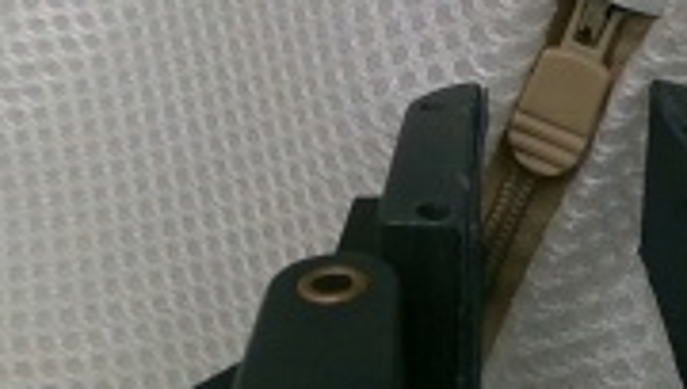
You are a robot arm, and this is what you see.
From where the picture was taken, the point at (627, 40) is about 10 cm away.
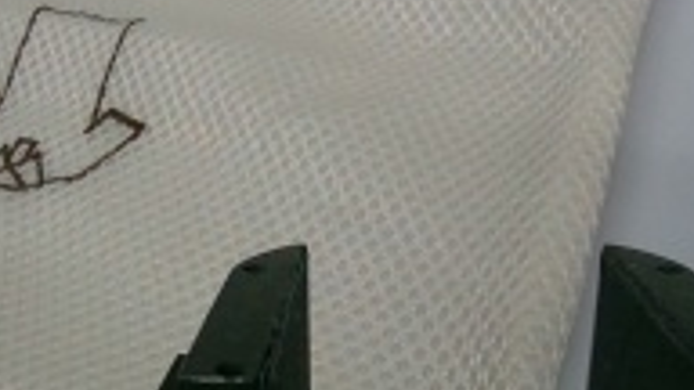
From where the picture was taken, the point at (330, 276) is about 16 cm away.
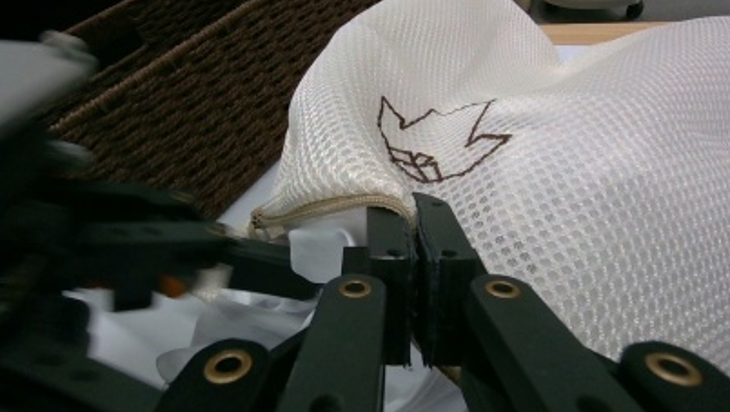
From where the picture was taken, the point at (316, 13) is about 35 cm away.
